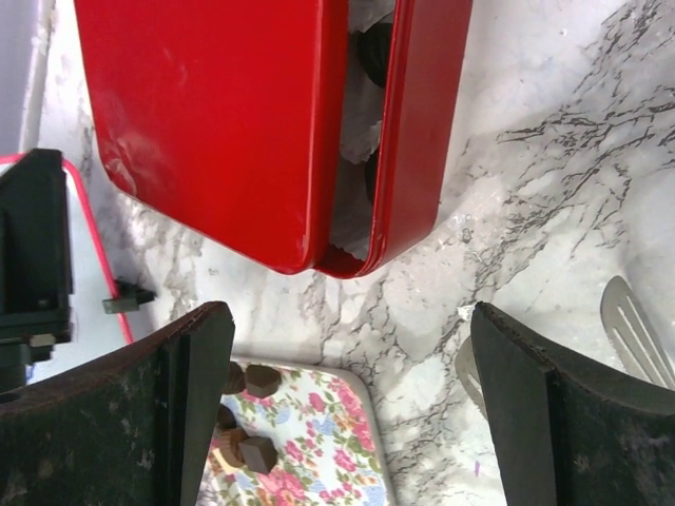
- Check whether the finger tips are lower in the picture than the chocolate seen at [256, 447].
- no
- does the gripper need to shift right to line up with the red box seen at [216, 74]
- no
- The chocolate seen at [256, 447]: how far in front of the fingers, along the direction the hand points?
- 4 centimeters
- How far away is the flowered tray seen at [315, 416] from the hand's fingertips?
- 22 centimeters
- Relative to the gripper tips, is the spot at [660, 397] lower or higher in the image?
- lower
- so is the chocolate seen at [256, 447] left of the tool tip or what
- yes
